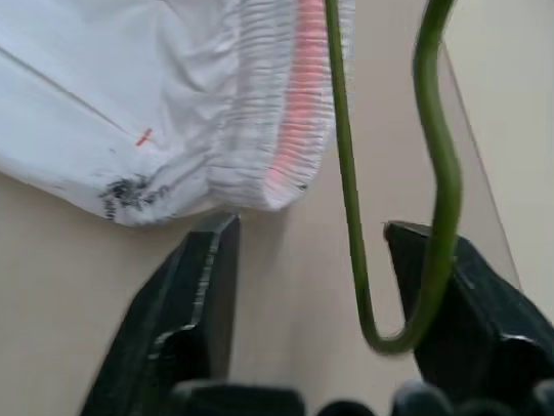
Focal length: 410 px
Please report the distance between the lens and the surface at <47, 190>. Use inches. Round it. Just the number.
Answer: 6
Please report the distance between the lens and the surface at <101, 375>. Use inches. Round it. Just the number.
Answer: 2
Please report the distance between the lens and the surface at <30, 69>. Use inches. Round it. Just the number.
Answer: 6
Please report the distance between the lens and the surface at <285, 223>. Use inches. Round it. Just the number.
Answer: 7
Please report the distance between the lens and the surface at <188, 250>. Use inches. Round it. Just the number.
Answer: 3
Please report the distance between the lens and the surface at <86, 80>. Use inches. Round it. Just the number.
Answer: 6
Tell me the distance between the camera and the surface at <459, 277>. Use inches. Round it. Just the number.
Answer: 3
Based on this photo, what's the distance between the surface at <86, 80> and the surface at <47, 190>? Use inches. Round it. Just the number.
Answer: 2
